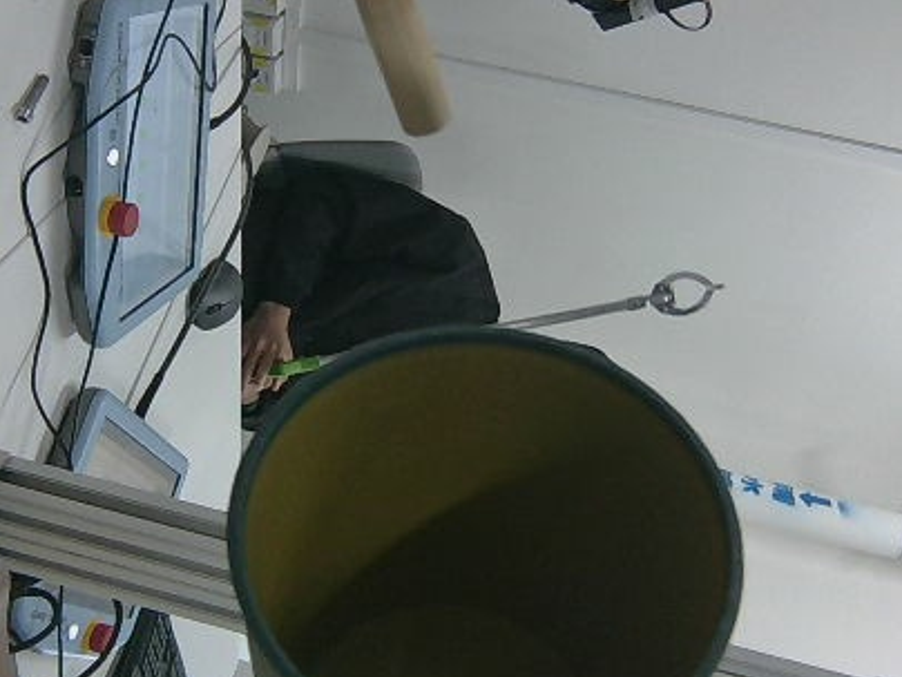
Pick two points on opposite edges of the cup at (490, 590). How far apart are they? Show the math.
Physical size ≈ 7.0 cm
Opposite edges: (237, 590), (740, 590)
Size in pixels = 740 − 237 = 503 px
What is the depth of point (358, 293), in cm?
172.2
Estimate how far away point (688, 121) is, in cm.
240.0
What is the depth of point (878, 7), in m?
2.194
